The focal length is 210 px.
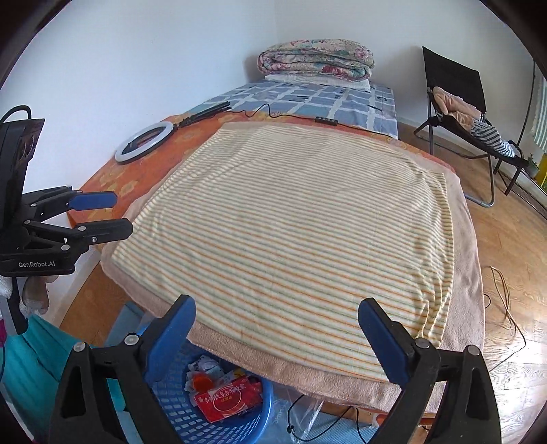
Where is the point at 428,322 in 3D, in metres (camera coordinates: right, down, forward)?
(0.196, 0.109, 0.199)

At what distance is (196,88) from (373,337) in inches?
50.01

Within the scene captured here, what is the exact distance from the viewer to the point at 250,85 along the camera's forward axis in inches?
43.33

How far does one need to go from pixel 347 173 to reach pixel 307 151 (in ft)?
0.349

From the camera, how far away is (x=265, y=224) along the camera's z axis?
12.18 inches

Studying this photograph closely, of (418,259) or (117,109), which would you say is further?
(117,109)

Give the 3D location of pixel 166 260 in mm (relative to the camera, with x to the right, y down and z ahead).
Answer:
(-165, 34, 288)

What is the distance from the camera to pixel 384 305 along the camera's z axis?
8.79 inches

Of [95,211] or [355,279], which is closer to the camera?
[355,279]

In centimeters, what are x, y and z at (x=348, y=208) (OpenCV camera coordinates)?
(11.7, -4.7, 31.9)

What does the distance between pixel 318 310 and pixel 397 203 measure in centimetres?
23.6

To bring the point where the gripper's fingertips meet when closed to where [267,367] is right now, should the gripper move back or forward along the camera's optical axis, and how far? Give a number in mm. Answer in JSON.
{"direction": "forward", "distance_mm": 68}

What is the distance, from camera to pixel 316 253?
0.273 metres

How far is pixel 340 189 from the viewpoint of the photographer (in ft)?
1.121

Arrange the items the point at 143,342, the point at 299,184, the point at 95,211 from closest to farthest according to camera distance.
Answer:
the point at 143,342, the point at 299,184, the point at 95,211

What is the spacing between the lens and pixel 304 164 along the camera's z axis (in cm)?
39.2

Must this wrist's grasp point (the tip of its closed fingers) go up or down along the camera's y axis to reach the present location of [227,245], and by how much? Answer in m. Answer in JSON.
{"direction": "up", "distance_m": 0.026}

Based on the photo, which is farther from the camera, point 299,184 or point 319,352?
point 299,184

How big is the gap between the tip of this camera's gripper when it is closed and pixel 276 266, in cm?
13.8

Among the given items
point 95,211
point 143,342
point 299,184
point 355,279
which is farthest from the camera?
point 95,211

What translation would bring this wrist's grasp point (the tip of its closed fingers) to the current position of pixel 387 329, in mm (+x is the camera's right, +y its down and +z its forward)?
(47, 3, -55)

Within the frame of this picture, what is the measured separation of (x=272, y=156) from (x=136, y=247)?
1.045 ft

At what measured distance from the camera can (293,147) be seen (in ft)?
1.424

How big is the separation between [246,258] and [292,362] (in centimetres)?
14.5

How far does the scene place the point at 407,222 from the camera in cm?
29.6

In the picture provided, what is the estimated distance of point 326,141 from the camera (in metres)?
0.440

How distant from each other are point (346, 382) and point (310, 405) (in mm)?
316
